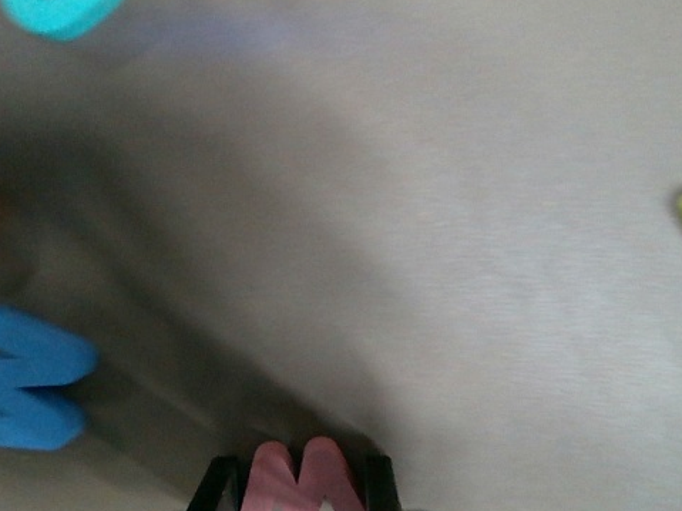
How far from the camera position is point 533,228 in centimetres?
14.9

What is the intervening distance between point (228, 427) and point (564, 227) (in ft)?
0.354

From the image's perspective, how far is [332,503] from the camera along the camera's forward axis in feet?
0.465

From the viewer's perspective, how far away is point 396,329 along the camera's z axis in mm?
151

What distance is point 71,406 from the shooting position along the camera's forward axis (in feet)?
0.496

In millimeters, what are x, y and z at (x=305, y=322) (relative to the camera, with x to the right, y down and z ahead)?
(-10, 18, 151)

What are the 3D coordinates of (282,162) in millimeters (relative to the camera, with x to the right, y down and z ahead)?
(-16, -24, 148)

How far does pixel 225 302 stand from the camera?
0.151 m

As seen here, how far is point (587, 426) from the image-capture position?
0.153 meters

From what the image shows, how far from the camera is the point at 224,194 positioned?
14.8cm

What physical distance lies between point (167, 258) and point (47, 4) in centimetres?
6.8

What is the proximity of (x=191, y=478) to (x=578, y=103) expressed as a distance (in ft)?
0.487

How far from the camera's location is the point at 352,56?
0.145 m

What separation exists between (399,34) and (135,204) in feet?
0.271

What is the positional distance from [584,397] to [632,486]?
0.101ft

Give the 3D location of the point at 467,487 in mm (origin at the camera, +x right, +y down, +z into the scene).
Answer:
(36, 67, 155)

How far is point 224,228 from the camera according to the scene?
0.489ft

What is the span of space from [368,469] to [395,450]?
1.1 cm
